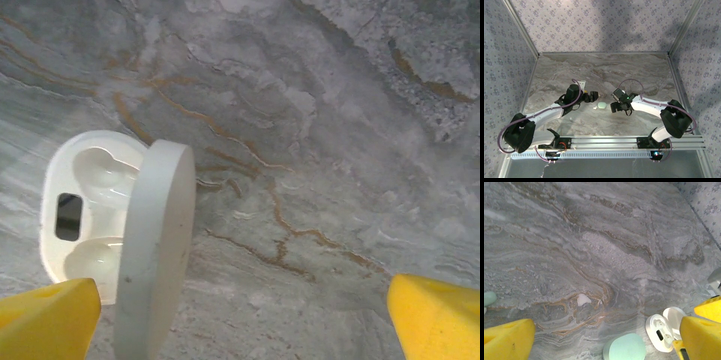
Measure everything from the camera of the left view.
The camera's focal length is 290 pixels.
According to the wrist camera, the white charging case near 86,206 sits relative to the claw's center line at 2 centimeters up.
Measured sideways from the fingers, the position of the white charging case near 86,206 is 5 centimeters left.
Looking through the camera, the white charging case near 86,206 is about 10 centimeters away.
